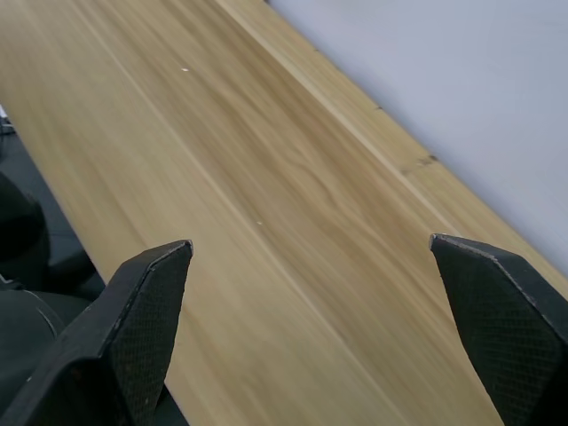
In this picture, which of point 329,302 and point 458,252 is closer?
point 458,252

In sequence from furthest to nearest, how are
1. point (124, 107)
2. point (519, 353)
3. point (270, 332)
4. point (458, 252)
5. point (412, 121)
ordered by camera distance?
point (412, 121)
point (124, 107)
point (270, 332)
point (458, 252)
point (519, 353)

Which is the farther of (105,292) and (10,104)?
(10,104)

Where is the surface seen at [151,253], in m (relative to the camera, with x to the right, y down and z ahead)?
(-0.033, 0.010, 0.087)

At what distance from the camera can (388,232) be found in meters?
0.27

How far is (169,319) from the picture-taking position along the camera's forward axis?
0.08 m

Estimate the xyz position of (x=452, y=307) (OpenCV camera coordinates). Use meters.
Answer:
(0.045, 0.025, 0.091)

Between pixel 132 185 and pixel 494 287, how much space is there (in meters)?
0.23

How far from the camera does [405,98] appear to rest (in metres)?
0.35

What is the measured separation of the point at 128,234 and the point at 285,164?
0.13 meters

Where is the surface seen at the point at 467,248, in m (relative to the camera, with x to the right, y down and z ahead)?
(0.045, 0.008, 0.085)

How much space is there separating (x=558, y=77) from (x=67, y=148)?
1.173ft

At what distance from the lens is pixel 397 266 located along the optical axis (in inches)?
10.16

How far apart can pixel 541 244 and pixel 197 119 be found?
0.32m

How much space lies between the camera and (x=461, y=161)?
33.0 cm

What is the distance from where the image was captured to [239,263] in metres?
0.23

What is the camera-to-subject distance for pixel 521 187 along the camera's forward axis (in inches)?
11.74

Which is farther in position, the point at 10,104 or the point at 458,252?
the point at 10,104

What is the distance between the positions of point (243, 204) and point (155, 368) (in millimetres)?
189

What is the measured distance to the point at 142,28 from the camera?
1.083ft

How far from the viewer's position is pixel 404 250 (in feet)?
0.87

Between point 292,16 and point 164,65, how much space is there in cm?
18.5

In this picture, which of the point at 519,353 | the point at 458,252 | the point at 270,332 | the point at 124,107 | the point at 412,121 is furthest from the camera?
the point at 412,121
